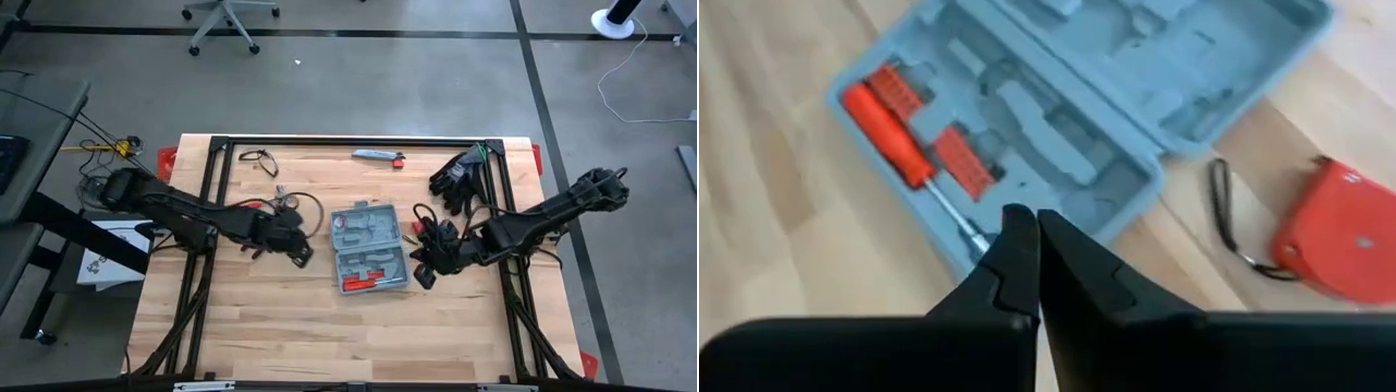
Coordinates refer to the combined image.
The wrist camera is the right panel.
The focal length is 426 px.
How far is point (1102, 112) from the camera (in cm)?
24.6
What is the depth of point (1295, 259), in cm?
20.7
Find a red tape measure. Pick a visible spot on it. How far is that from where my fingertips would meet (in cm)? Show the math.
Where the fingertips would meet: at (1039, 231), depth ≈ 10.9 cm
Red tape measure: at (1348, 229), depth ≈ 20.3 cm
Ahead = object depth - fingertip depth = 20.3 - 10.9 = 9.4 cm
Right of the fingertips ≈ 15.9 cm
Down from the fingertips ≈ 1.6 cm
Total distance = √(ahead² + right² + down²) = √(9.4² + 15.9² + 1.6²) = 18.5 cm
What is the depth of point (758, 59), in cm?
35.0
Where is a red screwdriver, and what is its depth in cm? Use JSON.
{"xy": [902, 136], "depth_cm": 27.4}
